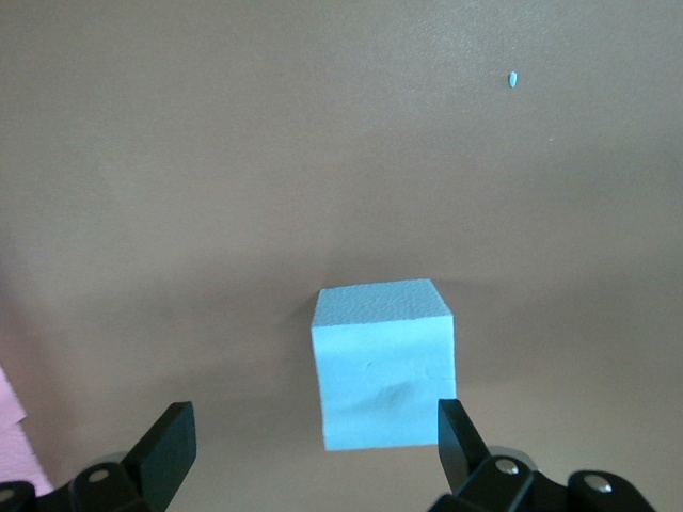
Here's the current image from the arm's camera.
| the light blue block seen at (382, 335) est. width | 5.8 centimeters |
